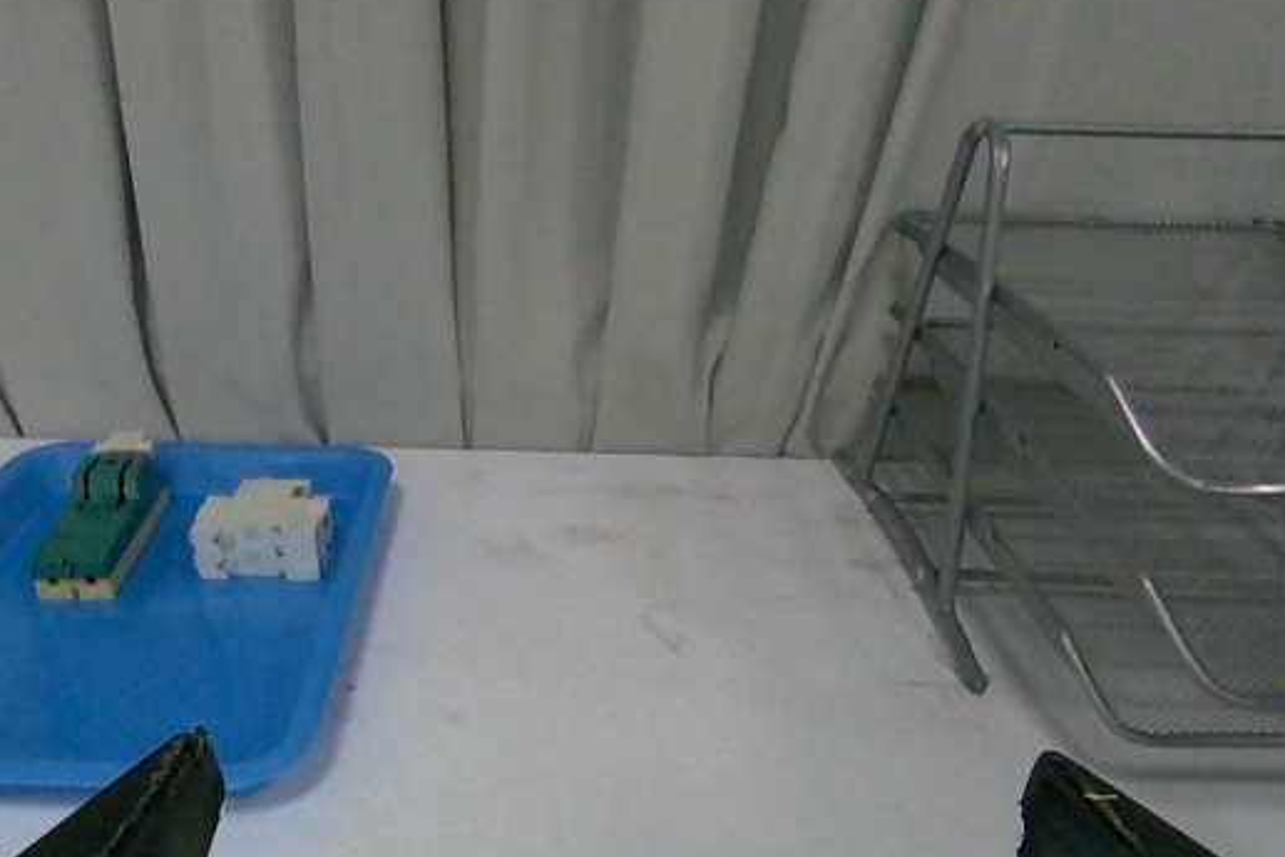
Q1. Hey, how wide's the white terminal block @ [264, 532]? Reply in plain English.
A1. About 8 cm, judging by the image.

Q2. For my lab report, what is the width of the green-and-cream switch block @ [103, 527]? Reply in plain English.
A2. Probably around 5 cm.

